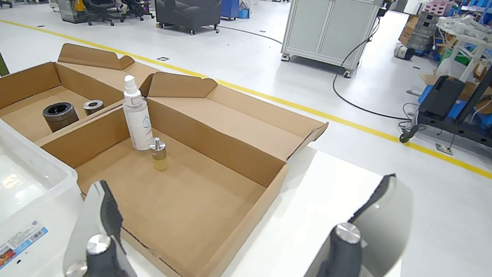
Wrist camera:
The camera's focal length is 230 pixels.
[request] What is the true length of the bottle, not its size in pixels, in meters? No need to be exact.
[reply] Approx. 0.14 m.
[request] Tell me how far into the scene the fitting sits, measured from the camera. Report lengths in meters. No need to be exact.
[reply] Approx. 0.40 m.
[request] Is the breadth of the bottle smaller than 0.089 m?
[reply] Yes.
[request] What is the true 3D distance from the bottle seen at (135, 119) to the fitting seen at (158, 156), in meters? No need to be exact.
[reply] Approx. 0.08 m.
